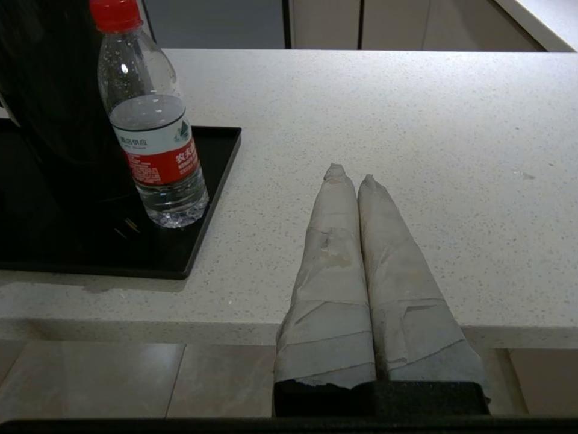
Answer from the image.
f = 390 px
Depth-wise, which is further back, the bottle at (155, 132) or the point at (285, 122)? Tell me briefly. The more distant is the point at (285, 122).
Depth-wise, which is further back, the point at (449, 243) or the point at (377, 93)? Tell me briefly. The more distant is the point at (377, 93).
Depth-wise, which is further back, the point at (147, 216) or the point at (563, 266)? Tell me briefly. The more distant is the point at (147, 216).
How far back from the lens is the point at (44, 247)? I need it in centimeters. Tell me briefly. Looks like 40.9 centimeters.
